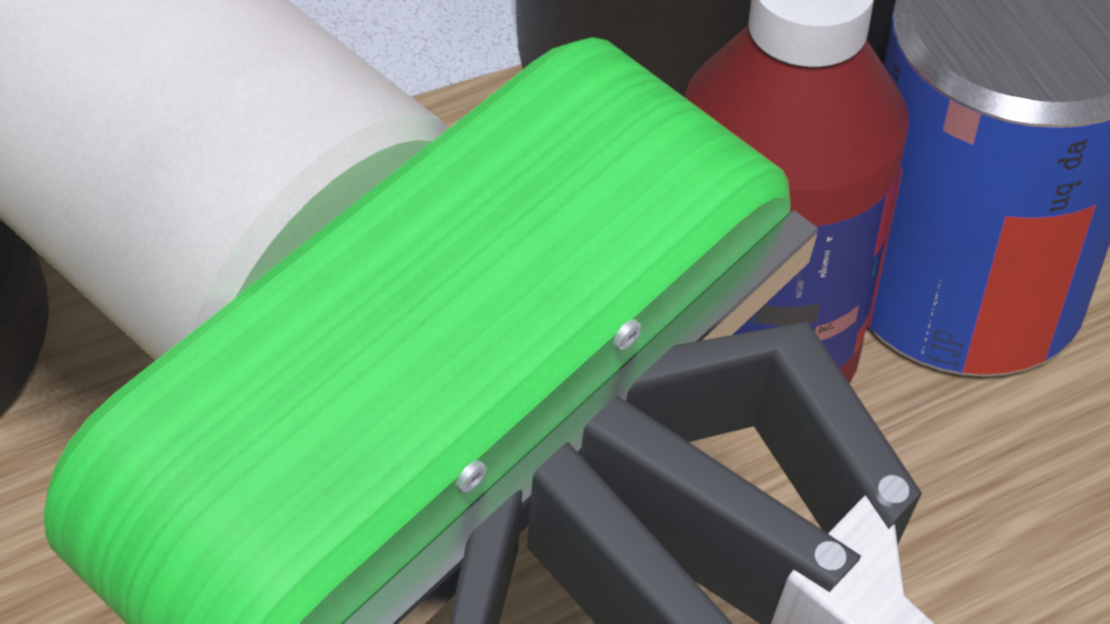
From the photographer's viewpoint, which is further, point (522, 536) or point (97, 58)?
point (522, 536)

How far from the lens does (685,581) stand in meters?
0.270

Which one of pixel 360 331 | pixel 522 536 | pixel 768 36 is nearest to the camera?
pixel 360 331

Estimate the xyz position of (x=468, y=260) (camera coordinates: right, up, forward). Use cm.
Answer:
(-1.3, 0.8, 28.9)

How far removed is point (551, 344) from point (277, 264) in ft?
0.147

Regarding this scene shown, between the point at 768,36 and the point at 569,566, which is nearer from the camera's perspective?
the point at 569,566

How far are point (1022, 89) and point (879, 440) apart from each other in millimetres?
226

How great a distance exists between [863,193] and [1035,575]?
119 millimetres

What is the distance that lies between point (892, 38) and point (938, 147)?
3.2 centimetres

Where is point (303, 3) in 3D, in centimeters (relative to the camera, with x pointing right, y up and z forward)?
(-8.9, 11.0, 67.4)

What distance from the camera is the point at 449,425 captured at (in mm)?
273

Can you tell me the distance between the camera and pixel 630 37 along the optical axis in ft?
1.879

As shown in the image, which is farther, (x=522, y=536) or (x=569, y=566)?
(x=522, y=536)

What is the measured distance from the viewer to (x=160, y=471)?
0.268m

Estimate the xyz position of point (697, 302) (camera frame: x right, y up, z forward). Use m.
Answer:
(0.023, 0.001, 0.305)

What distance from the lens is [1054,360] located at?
57.0cm

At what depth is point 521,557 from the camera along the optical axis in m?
0.521

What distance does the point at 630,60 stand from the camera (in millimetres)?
319

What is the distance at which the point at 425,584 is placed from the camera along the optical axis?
10.90 inches

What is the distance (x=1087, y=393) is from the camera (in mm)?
561

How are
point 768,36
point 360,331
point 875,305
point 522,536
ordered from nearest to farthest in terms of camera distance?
point 360,331, point 768,36, point 522,536, point 875,305

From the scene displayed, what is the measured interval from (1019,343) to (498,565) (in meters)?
0.314

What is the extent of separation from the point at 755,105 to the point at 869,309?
0.092 m
